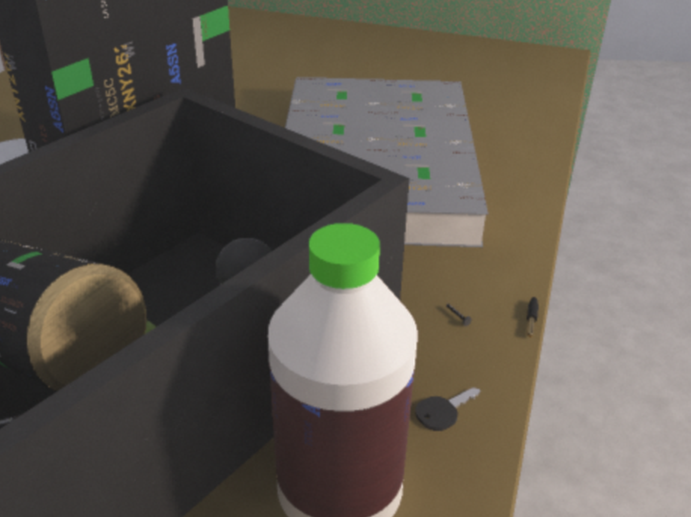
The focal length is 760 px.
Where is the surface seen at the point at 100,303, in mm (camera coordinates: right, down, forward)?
(-120, 22, 372)

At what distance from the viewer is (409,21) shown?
3.262 feet

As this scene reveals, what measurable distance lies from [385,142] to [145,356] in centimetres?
39.6

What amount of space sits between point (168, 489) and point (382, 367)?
0.137m

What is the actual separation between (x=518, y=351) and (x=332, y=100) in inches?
13.58

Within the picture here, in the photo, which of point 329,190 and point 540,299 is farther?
point 540,299

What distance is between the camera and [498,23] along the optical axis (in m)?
0.960

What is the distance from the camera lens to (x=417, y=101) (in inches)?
29.36

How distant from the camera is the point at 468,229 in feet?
1.963

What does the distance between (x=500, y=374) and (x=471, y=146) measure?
0.250 m

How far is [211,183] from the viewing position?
1.864 feet

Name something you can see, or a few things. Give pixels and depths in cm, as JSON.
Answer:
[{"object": "key", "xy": [442, 410], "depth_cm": 46.3}, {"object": "bottle", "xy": [341, 389], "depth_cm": 32.8}]

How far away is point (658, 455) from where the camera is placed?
1588 mm

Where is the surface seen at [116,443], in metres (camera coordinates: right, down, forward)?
(-0.102, 0.083, 0.338)

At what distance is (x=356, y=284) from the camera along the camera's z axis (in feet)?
1.050

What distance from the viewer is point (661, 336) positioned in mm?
1883
